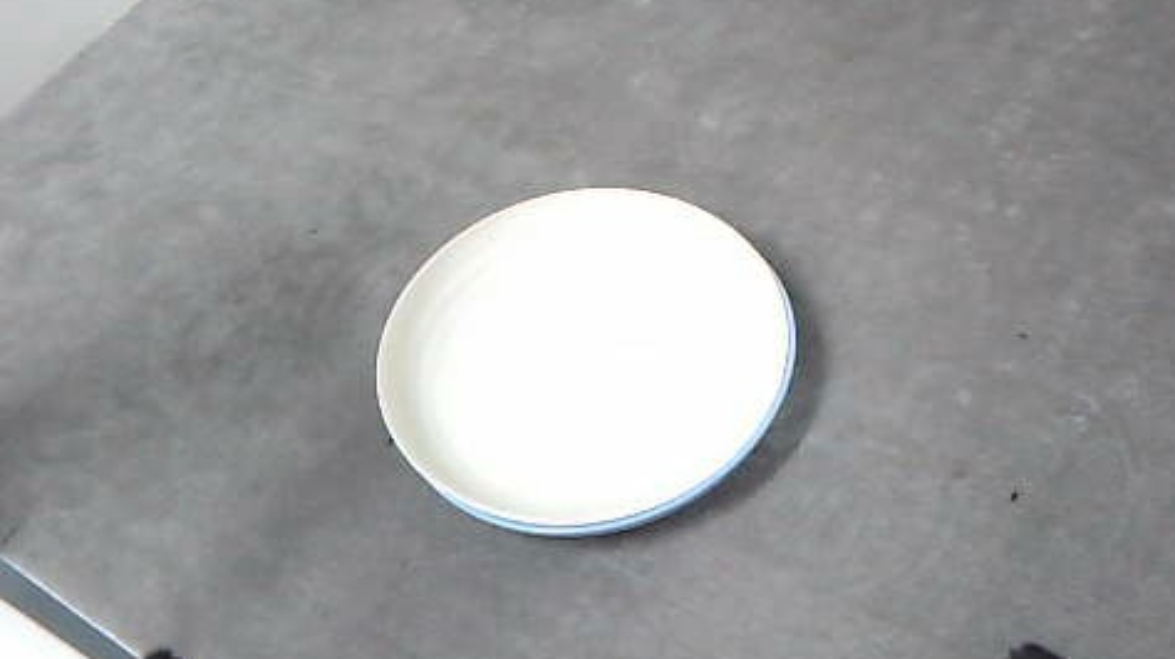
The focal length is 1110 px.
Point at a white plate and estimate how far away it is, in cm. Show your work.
Location: (588, 355)
Edges: (446, 497), (723, 220)
Size in the image = sqrt((723 - 446)^2 + (497 - 220)^2) = 392 px
Real size ≈ 19.6 cm
Distance from the camera = focal length * real size / size in the image = 1110 * 19.6 / 392 = 55.5 cm
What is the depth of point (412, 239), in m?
0.66
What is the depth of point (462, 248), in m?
0.60
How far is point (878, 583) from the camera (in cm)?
46.7
